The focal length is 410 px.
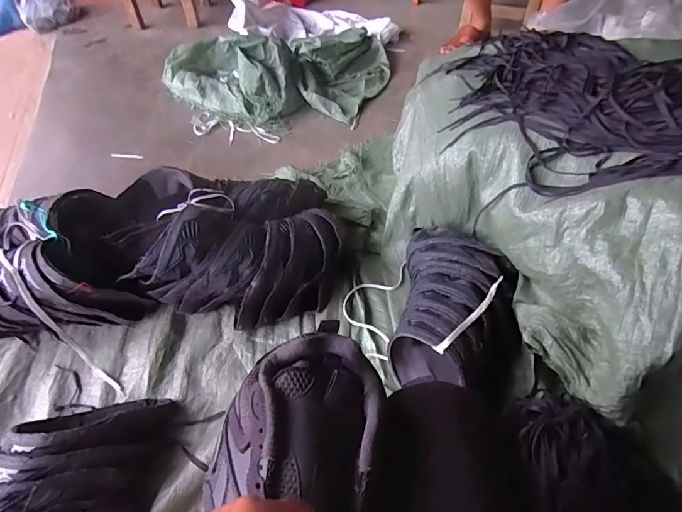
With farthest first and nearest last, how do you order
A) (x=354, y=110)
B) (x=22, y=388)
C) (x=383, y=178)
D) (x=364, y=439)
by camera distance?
(x=354, y=110) → (x=383, y=178) → (x=22, y=388) → (x=364, y=439)

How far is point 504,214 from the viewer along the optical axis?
28.93 inches

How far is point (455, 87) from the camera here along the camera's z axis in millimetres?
859

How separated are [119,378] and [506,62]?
0.993m

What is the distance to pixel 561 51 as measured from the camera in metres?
0.836

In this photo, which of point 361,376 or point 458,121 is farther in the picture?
point 458,121

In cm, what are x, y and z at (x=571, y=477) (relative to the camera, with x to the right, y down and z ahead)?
(30.7, 29.6, 55.3)

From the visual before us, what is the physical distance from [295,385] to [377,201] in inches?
32.09

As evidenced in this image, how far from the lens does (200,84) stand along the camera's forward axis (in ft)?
4.640

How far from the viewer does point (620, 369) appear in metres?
0.567

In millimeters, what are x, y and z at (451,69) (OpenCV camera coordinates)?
(236, -400, 888)

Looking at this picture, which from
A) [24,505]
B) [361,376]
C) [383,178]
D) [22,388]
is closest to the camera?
[361,376]

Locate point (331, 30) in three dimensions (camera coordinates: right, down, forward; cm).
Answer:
(-4.2, -97.4, 178.4)

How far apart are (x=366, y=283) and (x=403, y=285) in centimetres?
7.9

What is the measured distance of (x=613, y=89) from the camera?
67.0 cm

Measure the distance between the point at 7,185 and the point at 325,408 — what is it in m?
1.423

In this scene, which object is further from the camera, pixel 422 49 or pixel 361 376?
pixel 422 49

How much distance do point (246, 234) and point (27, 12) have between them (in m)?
2.140

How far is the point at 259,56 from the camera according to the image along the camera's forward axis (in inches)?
50.89

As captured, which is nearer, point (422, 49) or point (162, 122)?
point (162, 122)

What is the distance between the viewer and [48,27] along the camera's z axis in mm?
2051

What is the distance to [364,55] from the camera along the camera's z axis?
155.6cm

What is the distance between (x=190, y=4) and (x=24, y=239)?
1.532m
